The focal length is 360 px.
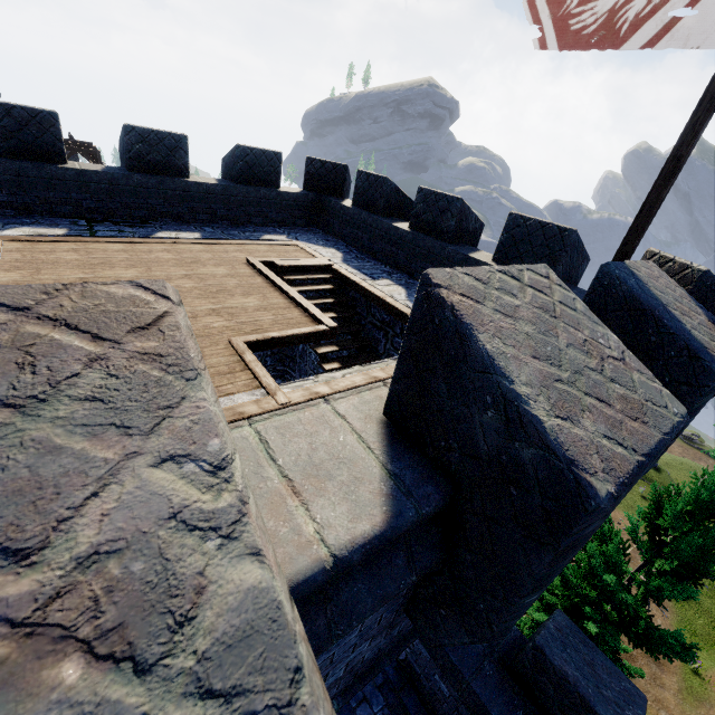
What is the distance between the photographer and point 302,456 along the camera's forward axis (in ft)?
6.33

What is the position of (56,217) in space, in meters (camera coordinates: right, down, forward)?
(-6.59, -3.07, 7.83)

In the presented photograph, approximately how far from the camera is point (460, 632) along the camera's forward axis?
2121 millimetres

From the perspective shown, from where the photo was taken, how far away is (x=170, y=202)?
905 centimetres

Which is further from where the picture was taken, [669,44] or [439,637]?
[669,44]

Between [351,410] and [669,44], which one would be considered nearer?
[351,410]

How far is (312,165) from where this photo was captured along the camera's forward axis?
443 inches

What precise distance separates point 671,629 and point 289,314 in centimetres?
2925

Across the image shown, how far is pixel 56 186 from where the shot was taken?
7.66 meters

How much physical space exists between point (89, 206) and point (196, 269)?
3.84 m

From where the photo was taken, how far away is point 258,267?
7211 millimetres

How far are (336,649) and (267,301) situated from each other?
5.04m

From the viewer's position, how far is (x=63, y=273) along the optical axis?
5578 mm

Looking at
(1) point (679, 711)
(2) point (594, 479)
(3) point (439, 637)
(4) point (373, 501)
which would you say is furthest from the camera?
(1) point (679, 711)

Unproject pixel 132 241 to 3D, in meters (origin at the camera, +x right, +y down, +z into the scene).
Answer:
(-4.60, -2.36, 7.30)

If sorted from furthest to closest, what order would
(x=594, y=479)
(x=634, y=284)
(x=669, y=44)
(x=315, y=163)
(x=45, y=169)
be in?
(x=315, y=163)
(x=45, y=169)
(x=669, y=44)
(x=634, y=284)
(x=594, y=479)

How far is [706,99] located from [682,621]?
29766mm

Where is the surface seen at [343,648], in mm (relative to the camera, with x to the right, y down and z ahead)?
(-83, 1728, 2123)

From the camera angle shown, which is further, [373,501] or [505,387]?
[373,501]

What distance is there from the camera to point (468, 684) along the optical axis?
5.27m

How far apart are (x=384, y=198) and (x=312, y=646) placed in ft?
32.2

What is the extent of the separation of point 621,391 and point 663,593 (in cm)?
1046

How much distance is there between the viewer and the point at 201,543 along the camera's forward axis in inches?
30.6
